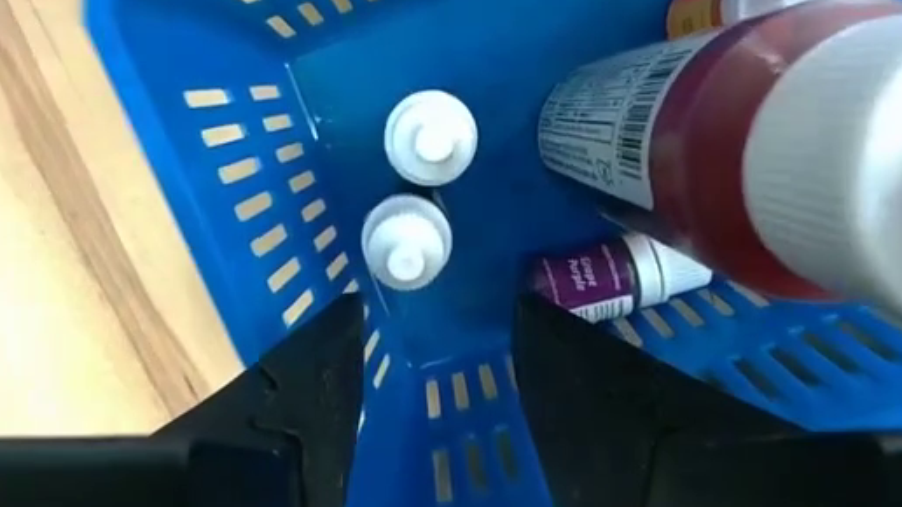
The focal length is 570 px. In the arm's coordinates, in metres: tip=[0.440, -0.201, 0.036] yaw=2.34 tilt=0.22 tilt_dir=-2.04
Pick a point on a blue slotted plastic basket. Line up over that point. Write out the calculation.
Blue slotted plastic basket: at (277, 20)
Where the gripper would land: (446, 277)
Error right in the image ≈ -0.036 m
Error up in the image ≈ 0.060 m
Image right, in the arm's axes = (cos(yaw), sin(yaw)) = (cos(2.34), sin(2.34)) = (-0.696, 0.718)
Image up, in the arm's axes = (-sin(yaw), cos(yaw)) = (-0.718, -0.696)
Move = error right × image right + error up × image up = -0.036 × (-0.696, 0.718) + 0.060 × (-0.718, -0.696) = (-0.018, -0.068) m
Target = tip + move = (0.440, -0.201) + (-0.018, -0.068) = (0.422, -0.269) m
Length of the move = √((-0.018)² + (-0.068)²) = 0.070 m
Already lined up (within 0.02 m)? 0.070 ≥ 0.02, so no
